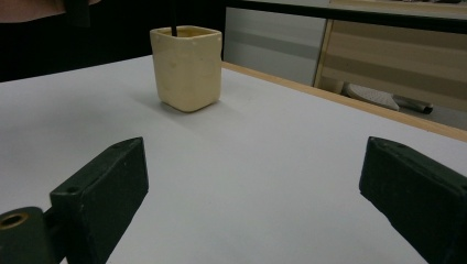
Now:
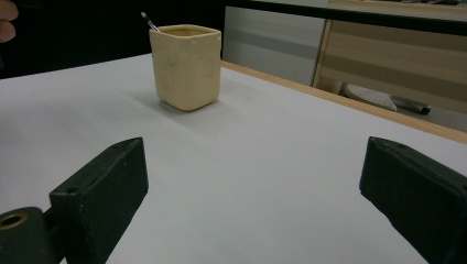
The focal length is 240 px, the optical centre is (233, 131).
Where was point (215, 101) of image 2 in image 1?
[216, 102]
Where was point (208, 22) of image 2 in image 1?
[209, 23]
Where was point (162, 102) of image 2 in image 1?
[163, 103]
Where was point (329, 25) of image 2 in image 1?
[330, 25]
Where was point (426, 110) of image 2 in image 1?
[429, 109]
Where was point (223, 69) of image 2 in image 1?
[224, 70]
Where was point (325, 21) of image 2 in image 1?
[326, 21]
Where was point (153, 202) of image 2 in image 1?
[154, 203]
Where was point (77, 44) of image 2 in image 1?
[79, 46]
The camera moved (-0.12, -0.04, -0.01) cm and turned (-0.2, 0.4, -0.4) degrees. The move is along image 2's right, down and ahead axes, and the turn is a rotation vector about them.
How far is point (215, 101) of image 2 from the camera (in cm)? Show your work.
Match in image 1: (216, 102)
Lens distortion: small
Without the rotation = (216, 102) rotated by (0.2, -0.4, 0.4) degrees = (215, 101)
Disparity in x = 215 − 215 = 0 px, too small to triangulate
Depth by eye ≈ 39.7 cm
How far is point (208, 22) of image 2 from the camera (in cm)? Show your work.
Match in image 1: (209, 23)
Lens distortion: small
Without the rotation = (209, 23) rotated by (0.2, -0.4, 0.4) degrees = (208, 22)
Disparity in x = 208 − 208 = 0 px, too small to triangulate
Depth by eye ≈ 148.3 cm
